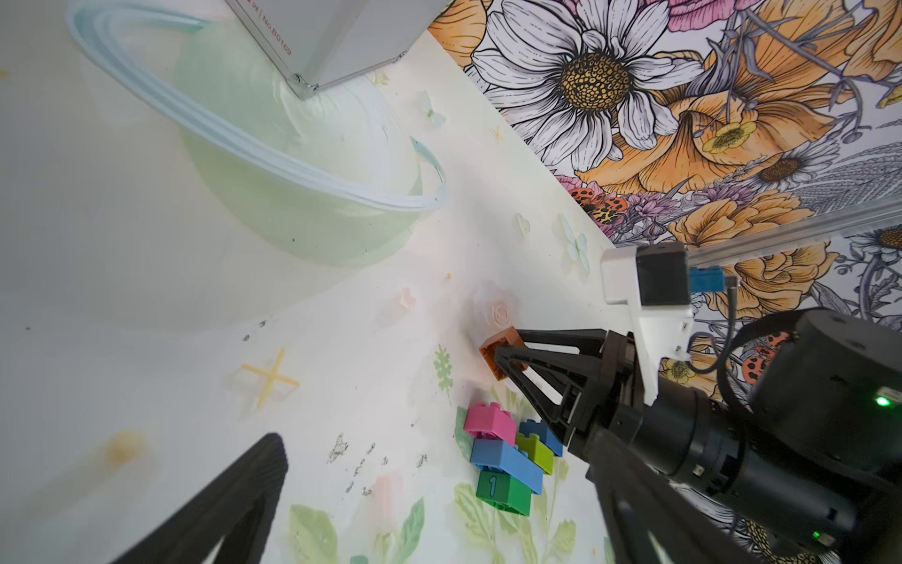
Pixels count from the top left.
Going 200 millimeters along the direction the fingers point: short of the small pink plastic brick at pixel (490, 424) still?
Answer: No.
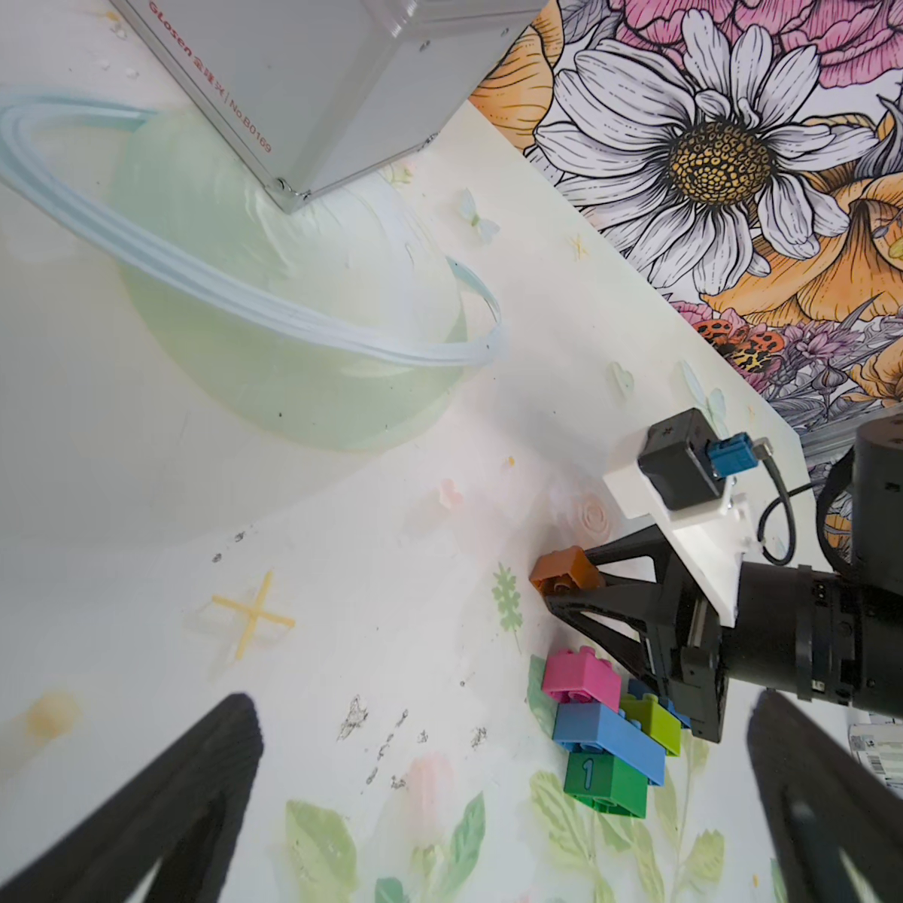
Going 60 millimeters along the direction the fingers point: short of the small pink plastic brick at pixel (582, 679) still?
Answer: Yes.
